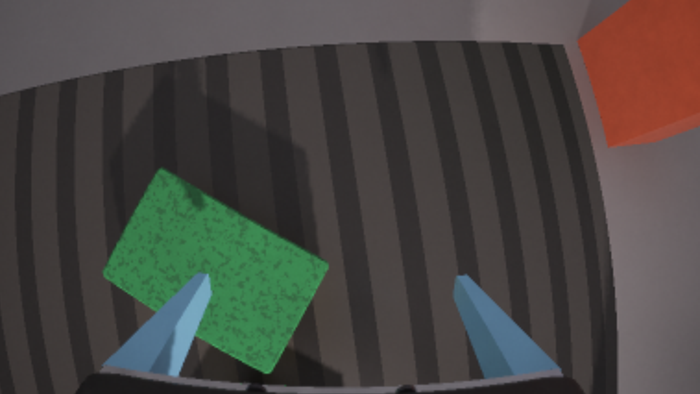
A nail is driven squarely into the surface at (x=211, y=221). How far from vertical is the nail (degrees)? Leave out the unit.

0

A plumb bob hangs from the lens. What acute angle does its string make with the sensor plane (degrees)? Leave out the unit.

78

